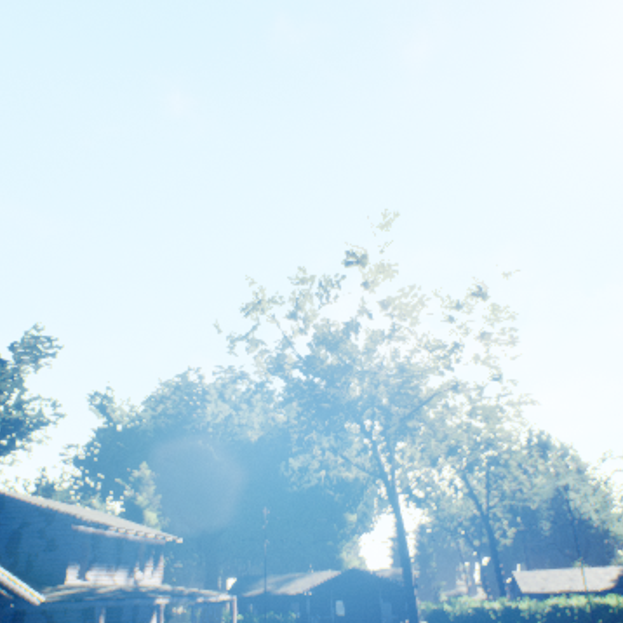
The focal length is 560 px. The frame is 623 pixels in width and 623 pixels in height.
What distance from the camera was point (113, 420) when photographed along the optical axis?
76.8 m

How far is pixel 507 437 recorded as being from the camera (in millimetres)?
56697

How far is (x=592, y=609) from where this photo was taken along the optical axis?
141ft

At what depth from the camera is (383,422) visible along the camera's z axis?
3758 cm

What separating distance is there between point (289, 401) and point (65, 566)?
14234 mm

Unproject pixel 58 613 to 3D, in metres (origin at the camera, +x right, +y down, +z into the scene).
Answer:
(-11.84, 14.24, 24.68)

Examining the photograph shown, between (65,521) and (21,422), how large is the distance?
19.9m

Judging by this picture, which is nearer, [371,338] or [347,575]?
[371,338]

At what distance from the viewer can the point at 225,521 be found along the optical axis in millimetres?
72347

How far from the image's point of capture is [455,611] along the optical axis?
4508 centimetres

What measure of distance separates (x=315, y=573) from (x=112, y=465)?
3210 cm

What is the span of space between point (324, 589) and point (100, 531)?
33.0 m

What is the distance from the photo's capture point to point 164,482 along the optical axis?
7400 cm

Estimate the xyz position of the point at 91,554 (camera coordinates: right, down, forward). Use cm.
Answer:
(-1148, 1282, 2786)

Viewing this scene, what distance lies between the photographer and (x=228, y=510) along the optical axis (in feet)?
238

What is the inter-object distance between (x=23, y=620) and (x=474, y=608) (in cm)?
3660

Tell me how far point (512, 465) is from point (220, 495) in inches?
1470

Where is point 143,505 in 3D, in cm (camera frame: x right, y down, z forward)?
(-1834, 2154, 5888)

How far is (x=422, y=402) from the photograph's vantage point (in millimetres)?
32381
